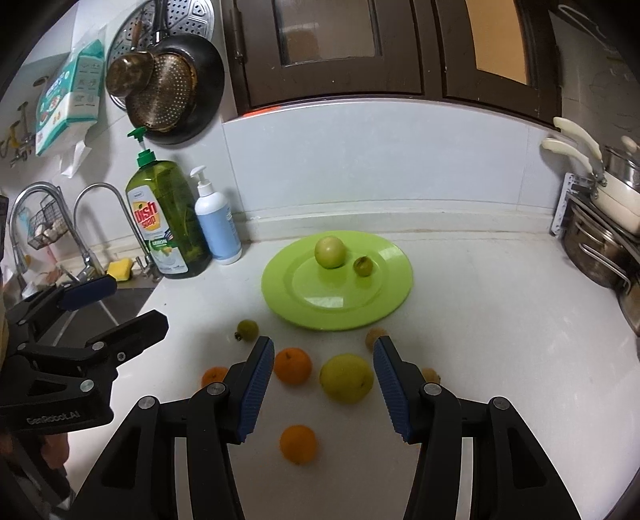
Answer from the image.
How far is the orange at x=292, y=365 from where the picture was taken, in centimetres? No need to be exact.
From the viewpoint of this photo, the orange at x=292, y=365 is 23 cm away.
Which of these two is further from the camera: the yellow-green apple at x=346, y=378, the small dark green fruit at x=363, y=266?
Of the yellow-green apple at x=346, y=378 and the small dark green fruit at x=363, y=266, the camera is farther from the small dark green fruit.
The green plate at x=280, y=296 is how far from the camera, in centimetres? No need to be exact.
Relative to the camera, the green plate at x=280, y=296 sits at a depth of 34 cm.
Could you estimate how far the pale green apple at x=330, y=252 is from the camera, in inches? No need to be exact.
Seen from the camera, the pale green apple at x=330, y=252 lies at a depth of 15 in.
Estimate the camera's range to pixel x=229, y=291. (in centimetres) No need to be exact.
The depth of pixel x=229, y=291 is 39 cm.
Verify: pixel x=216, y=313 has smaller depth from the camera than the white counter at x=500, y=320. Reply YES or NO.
NO.
